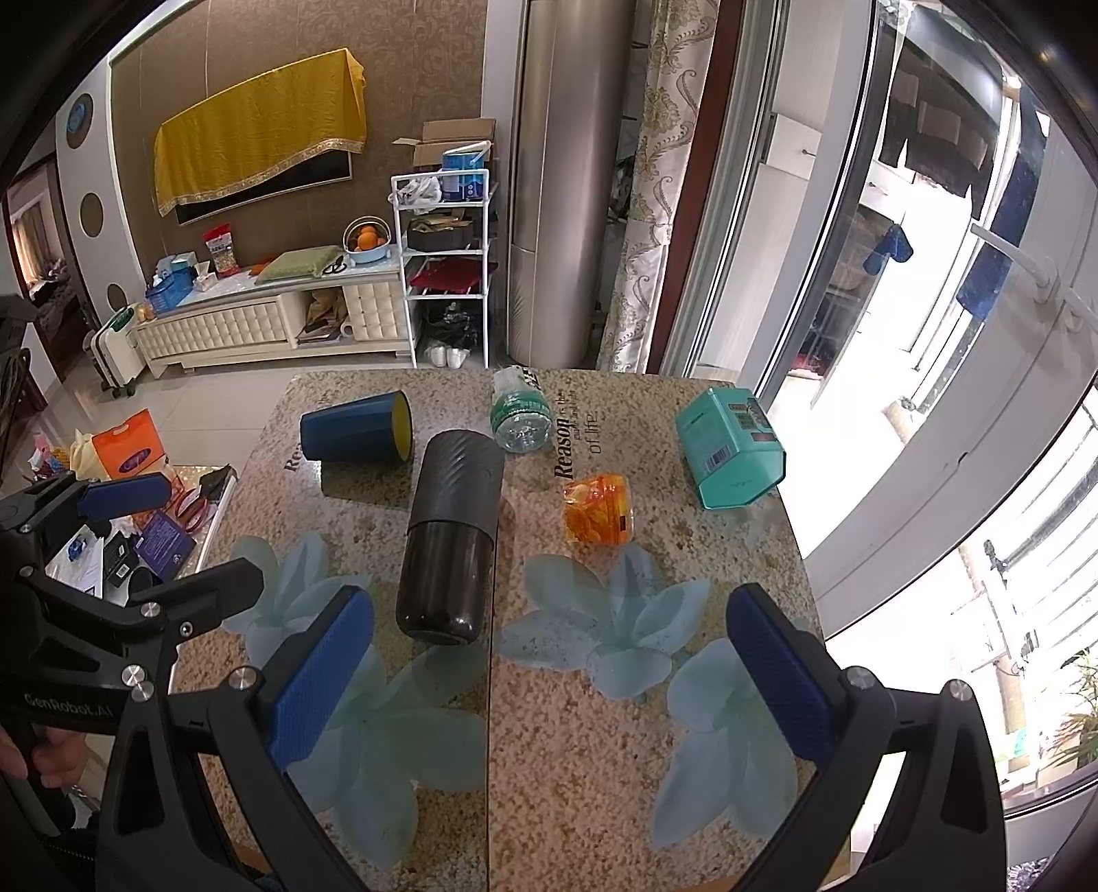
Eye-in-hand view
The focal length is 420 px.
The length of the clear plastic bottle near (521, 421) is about 0.092 m.
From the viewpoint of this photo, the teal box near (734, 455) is 0.364 m away.
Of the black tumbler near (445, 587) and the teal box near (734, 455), the teal box is taller.
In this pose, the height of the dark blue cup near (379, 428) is 0.077 m.
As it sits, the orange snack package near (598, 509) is 0.067 m tall.
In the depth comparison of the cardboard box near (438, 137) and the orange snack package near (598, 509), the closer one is the orange snack package.
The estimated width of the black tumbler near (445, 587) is 0.071 m.
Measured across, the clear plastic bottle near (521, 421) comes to 0.059 m.
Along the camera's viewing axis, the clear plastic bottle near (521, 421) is 0.425 m out.
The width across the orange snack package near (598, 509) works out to 0.058 m.
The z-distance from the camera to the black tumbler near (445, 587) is 0.295 m.
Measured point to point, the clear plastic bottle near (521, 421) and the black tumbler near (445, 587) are 0.193 m apart.
